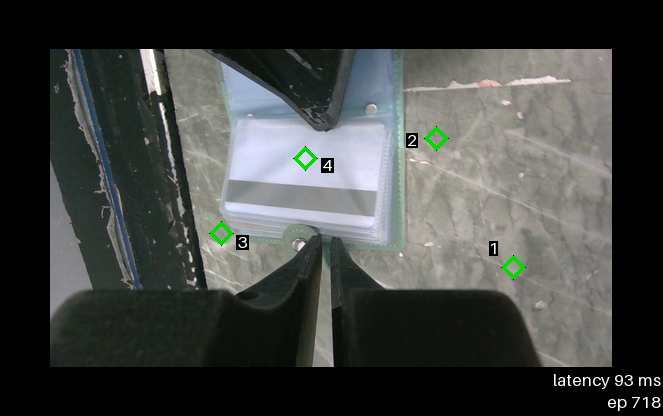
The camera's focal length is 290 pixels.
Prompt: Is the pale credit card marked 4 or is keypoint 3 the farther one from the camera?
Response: keypoint 3

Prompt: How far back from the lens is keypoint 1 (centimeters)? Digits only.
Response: 15.6

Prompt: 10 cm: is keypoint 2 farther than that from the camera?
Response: yes

